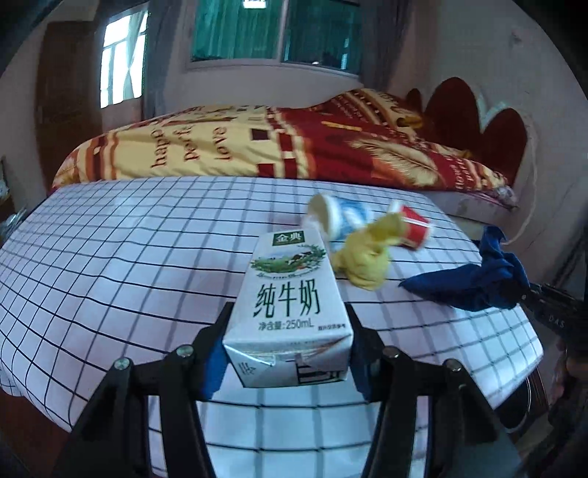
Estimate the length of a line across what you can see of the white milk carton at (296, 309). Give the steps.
Physical size ≈ 5.3 cm
Edge pixels: (225, 330), (341, 296)
Apparent size = √((341 − 225)² + (330 − 296)²) = 121 px
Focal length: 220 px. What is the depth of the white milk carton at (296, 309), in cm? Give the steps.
Depth = focal length × physical size ÷ apparent size = 220 × 5.3 ÷ 121 = 9.6 cm
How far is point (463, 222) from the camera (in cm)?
68.7
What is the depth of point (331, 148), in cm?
52.1
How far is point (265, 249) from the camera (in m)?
0.155
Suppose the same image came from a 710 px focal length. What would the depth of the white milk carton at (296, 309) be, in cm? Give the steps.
Depth = focal length × physical size ÷ apparent size = 710 × 5.3 ÷ 121 = 31.1 cm
